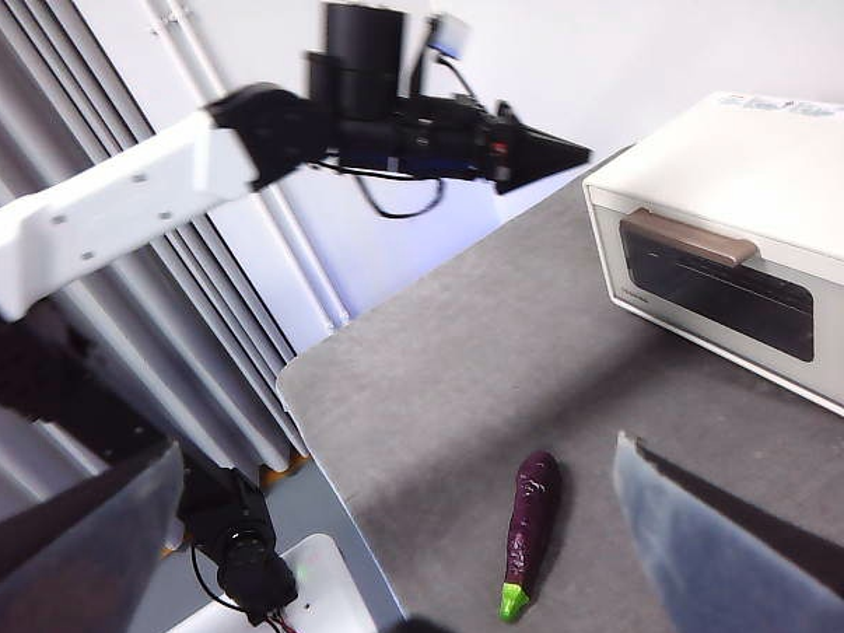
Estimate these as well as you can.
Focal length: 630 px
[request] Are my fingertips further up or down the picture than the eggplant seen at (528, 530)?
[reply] up
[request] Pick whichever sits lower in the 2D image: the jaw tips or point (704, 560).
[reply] point (704, 560)
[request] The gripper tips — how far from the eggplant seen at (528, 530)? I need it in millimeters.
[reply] 34 mm
